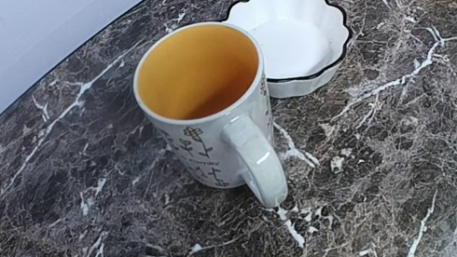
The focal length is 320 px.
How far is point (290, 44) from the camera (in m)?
0.334
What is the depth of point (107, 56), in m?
0.428
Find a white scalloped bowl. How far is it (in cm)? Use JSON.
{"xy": [301, 32], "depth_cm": 33.7}
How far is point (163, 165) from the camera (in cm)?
31.3
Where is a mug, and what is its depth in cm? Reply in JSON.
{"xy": [200, 84], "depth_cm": 25.8}
